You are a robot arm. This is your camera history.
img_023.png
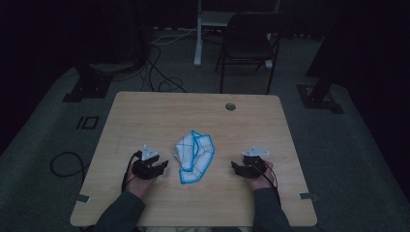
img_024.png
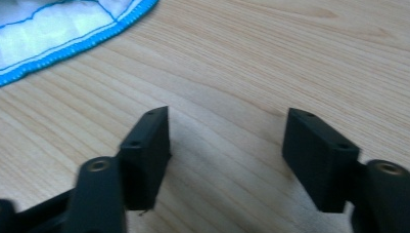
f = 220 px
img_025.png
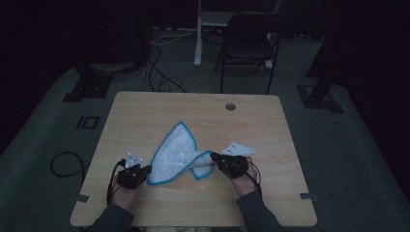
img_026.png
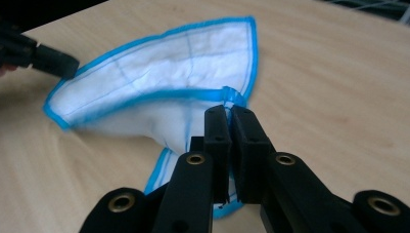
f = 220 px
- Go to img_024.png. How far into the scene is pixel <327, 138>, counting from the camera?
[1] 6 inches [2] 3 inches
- 2
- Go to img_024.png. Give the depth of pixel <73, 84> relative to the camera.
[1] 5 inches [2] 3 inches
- 1
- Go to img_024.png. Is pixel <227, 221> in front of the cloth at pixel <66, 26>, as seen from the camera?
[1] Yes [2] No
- 1
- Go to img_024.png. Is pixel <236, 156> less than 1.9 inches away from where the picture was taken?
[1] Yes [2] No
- 2
